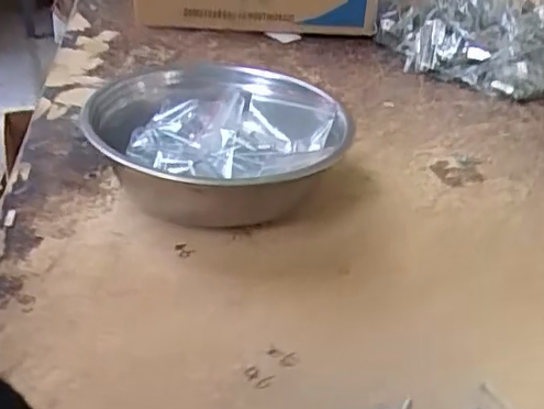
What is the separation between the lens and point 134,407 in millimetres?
354

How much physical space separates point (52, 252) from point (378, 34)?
56.3cm

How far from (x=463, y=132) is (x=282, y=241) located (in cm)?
27.2

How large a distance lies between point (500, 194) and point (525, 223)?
0.044m

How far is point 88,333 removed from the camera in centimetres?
39.6

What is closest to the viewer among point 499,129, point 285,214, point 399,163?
point 285,214

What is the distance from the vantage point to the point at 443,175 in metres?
0.579

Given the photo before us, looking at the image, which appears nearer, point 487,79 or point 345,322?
point 345,322

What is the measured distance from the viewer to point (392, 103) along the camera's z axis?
711 mm

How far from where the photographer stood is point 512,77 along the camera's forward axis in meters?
0.723

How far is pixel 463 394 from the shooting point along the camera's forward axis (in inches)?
14.59

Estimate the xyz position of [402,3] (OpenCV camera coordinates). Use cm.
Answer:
(17.3, -26.6, 85.4)

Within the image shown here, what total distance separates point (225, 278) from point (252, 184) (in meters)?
0.068

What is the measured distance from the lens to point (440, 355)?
0.392 m

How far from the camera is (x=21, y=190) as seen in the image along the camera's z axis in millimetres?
513

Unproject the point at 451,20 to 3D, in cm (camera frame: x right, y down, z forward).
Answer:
(21.1, -21.7, 75.7)

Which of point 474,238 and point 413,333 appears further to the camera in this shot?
point 474,238

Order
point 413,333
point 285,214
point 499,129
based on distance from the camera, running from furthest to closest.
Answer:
point 499,129 → point 285,214 → point 413,333

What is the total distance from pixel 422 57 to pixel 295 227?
38.7 cm

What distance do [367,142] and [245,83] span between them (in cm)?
13.0

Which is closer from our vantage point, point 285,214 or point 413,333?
point 413,333

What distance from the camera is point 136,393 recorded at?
14.30 inches

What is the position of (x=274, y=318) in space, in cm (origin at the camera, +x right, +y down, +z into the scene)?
(0.2, 7.1, 41.7)
